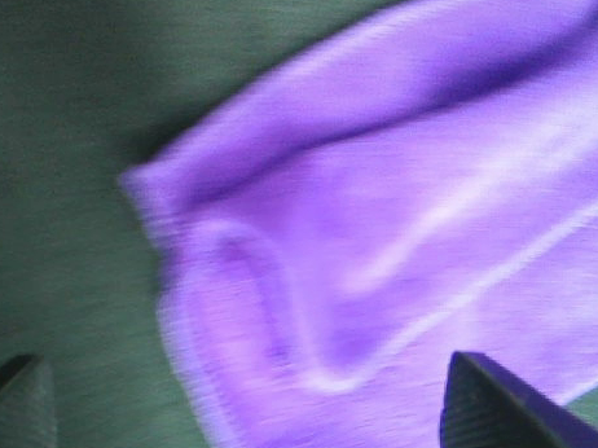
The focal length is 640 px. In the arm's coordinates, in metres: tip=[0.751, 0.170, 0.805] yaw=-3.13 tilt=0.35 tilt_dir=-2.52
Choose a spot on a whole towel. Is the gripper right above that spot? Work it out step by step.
Whole towel: pixel (439, 185)
Where the gripper would land: (175, 300)
Offset right in the image ≈ 0.086 m
Offset up in the image ≈ 0.033 m
Image right, in the arm's axes = (cos(yaw), sin(yaw)) = (cos(-3.13), sin(-3.13)) = (-1.000, -0.012)
Image up, in the arm's axes = (-sin(yaw), cos(yaw)) = (0.012, -1.000)
Move = offset right × image right + offset up × image up = 0.086 × (-1.000, -0.012) + 0.033 × (0.012, -1.000) = (-0.086, -0.034) m
New position = tip + move = (0.751, 0.170) + (-0.086, -0.034) = (0.665, 0.136) m
Distance to move = √((-0.086)² + (-0.034)²) = 0.092 m
Lined up (within 0.02 m)? 0.092 ≥ 0.02, so no
